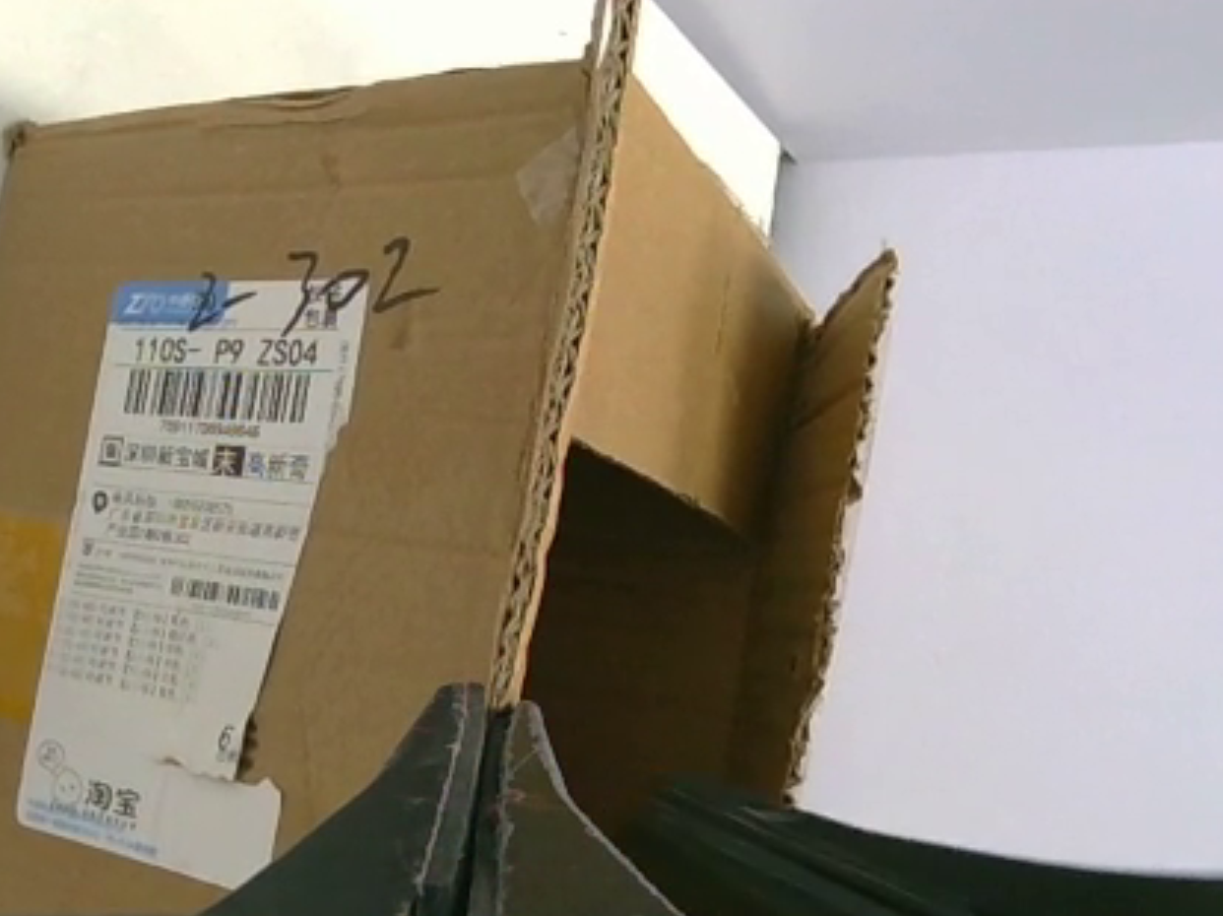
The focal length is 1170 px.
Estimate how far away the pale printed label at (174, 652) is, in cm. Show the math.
Actual size ≈ 12.6 cm
Edge pixels: (138, 860), (241, 281)
Size in the image = √((241 - 138)² + (860 - 281)²) = 588 px
Depth = focal length × actual size / size in the image = 1170 × 12.6 / 588 = 25.1 cm
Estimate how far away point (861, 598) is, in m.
0.861
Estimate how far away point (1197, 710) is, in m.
0.755
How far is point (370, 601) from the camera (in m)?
0.225
